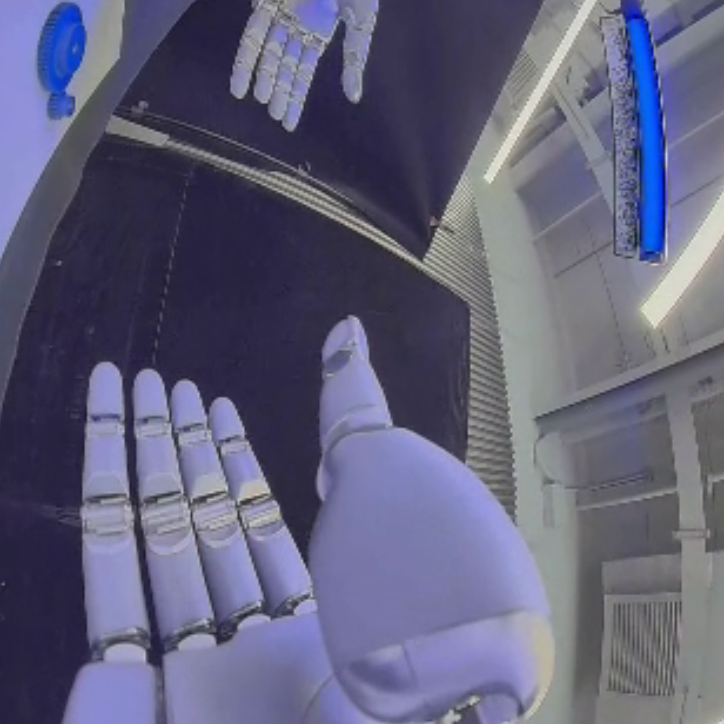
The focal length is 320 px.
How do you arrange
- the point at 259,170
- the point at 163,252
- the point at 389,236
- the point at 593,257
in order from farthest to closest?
the point at 593,257, the point at 389,236, the point at 259,170, the point at 163,252

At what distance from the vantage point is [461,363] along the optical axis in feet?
4.18

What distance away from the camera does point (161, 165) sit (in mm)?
735

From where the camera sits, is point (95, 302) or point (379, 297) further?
point (379, 297)

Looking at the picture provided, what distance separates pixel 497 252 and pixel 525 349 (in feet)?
1.79

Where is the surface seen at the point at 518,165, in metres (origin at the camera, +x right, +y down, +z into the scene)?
(1.489, -1.521, 2.689)

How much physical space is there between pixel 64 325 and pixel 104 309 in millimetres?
100

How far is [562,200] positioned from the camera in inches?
93.16

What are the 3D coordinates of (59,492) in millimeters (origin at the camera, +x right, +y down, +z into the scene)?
(-604, 187, 427)

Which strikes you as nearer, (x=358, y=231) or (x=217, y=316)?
(x=217, y=316)

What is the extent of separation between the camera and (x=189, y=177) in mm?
784

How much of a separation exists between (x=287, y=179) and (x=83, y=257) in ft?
2.15

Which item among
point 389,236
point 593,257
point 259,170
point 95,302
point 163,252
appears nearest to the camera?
point 95,302

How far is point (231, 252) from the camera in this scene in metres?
0.82

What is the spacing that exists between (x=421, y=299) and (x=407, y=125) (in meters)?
0.50

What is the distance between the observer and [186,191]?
0.78 m

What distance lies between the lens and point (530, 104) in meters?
1.85

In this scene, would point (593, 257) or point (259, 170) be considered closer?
point (259, 170)

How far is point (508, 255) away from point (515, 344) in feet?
2.00

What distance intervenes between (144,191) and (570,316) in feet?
9.42

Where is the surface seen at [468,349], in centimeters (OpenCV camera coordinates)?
(45.3, -5.1, 132.1)

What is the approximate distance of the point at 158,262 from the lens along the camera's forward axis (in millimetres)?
686

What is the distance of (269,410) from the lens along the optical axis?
2.553 ft
